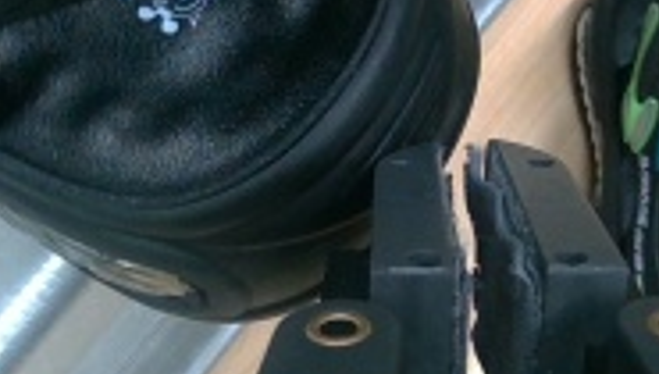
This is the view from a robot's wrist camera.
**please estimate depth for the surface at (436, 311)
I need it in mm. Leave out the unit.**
86

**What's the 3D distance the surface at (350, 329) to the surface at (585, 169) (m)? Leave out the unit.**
0.264

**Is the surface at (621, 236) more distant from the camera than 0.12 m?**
yes

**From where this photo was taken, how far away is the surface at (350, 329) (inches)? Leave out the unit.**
3.2

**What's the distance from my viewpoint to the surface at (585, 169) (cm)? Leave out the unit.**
32.1

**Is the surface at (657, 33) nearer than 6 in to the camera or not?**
no

